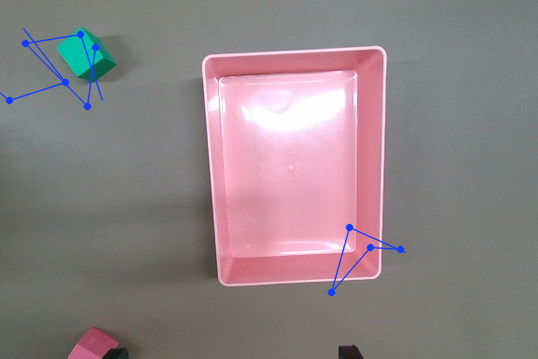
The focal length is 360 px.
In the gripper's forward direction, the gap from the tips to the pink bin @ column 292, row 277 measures 365 millimeters.
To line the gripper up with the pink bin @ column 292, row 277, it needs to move 67 millimeters to the right.
